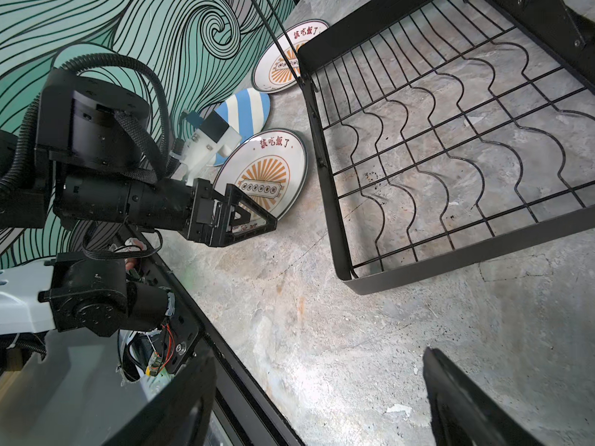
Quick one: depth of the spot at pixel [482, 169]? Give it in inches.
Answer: about 10.3 inches
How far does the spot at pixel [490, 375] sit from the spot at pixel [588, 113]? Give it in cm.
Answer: about 26.4 centimetres
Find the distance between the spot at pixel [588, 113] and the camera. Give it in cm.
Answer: about 22.9 centimetres
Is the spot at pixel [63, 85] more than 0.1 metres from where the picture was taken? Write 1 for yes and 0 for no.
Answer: 1
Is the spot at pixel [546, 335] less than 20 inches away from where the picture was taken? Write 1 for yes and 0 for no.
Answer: 1
